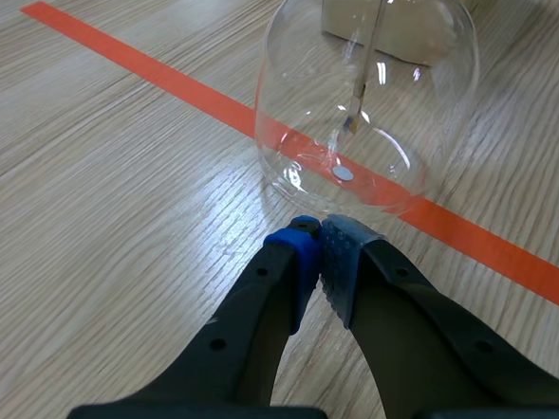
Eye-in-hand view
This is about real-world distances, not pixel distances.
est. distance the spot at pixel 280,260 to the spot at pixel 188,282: 6.7 centimetres
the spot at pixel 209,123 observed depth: 22.6 centimetres
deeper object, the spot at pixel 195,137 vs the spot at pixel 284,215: The spot at pixel 195,137
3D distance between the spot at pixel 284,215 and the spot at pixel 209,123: 8.0 centimetres
